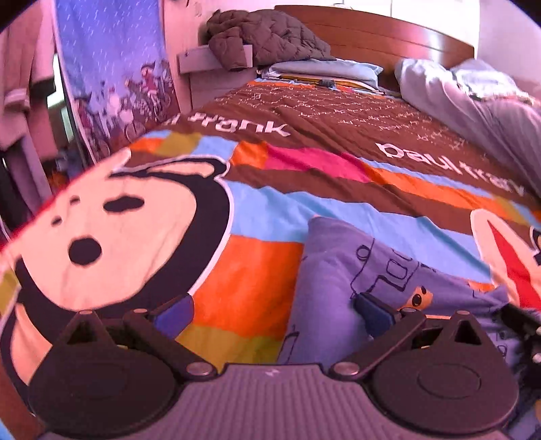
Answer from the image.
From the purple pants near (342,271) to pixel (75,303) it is 191 mm.
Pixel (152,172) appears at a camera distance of 287 mm.
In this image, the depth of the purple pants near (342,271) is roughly 150 mm.
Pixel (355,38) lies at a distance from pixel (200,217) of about 1725 mm.
